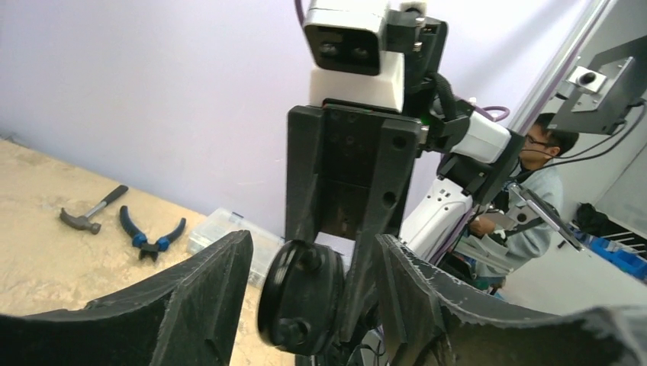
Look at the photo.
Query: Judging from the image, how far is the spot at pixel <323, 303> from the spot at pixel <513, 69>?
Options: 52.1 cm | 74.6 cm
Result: 74.6 cm
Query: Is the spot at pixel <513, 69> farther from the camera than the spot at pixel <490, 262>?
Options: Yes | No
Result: No
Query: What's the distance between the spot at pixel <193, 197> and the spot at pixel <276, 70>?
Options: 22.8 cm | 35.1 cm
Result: 35.1 cm
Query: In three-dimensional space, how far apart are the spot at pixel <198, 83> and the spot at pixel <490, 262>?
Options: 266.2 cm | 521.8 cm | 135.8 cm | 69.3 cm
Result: 135.8 cm
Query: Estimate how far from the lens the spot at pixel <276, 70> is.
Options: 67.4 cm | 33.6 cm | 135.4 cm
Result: 67.4 cm
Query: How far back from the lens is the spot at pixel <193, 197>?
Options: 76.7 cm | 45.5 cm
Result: 76.7 cm
